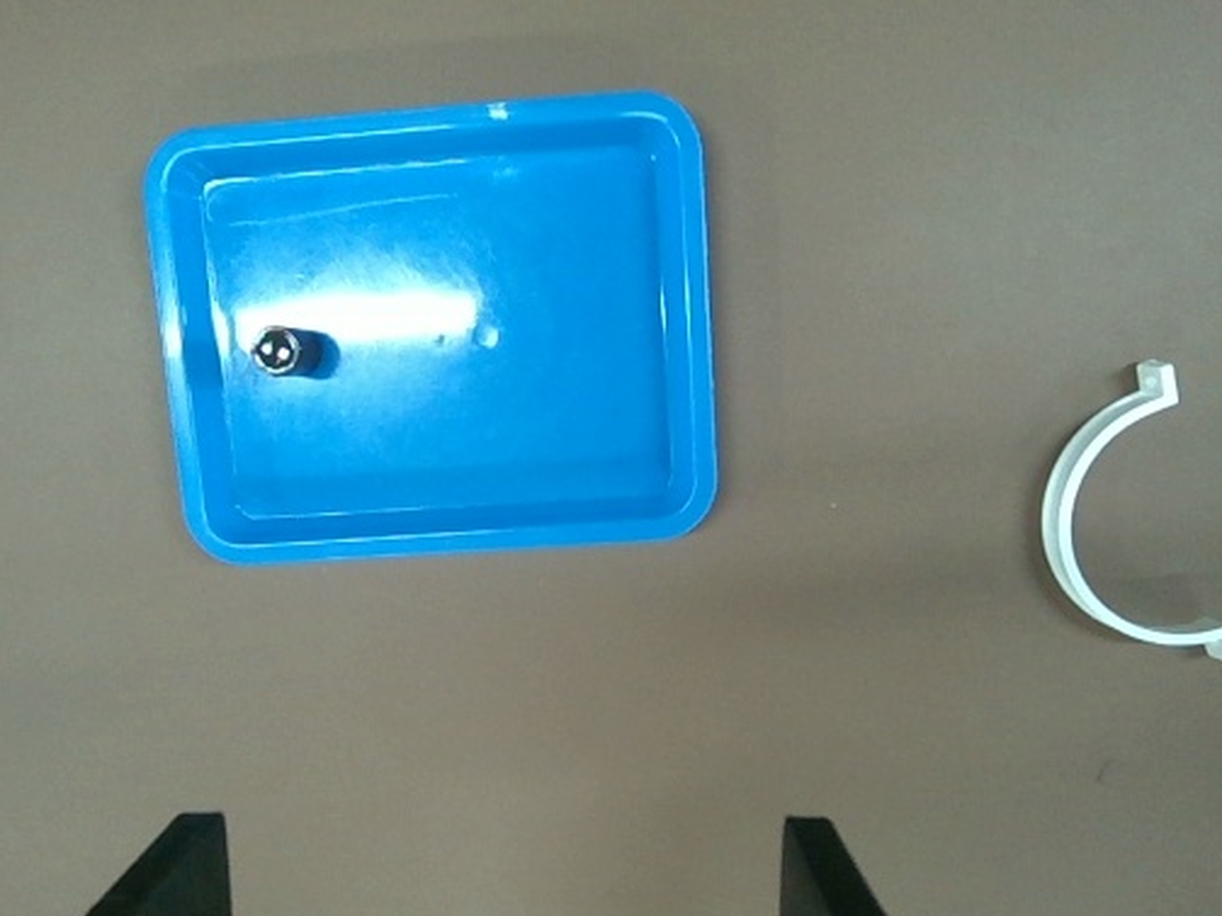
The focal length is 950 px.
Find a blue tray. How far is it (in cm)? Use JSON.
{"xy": [484, 273], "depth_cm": 58.6}
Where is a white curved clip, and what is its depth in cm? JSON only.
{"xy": [1157, 380], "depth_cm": 56.6}
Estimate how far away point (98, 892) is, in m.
0.658
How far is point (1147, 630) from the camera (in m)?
0.587
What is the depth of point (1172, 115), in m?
0.562
